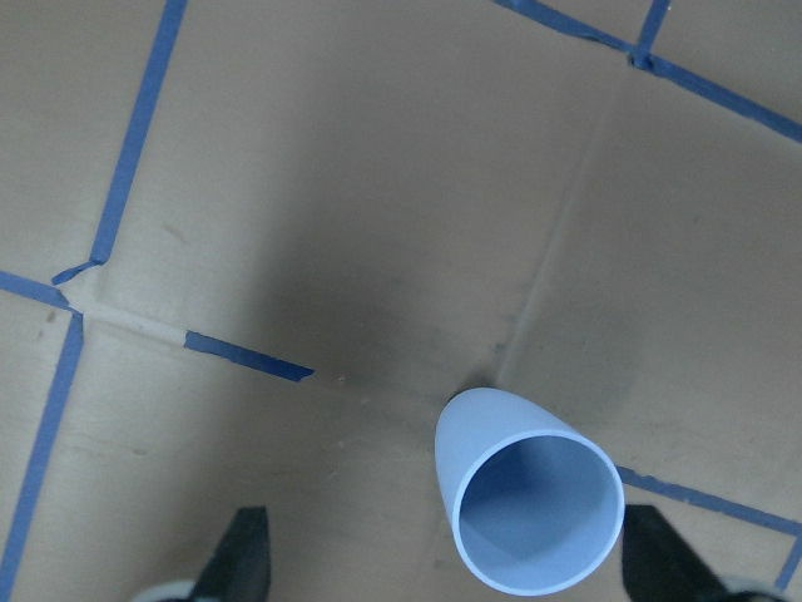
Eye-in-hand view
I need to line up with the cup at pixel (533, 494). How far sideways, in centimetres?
Right: 6.0 cm
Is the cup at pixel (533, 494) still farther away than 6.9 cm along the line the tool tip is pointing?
Yes
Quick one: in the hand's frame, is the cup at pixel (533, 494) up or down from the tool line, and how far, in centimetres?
Down: 6.8 cm
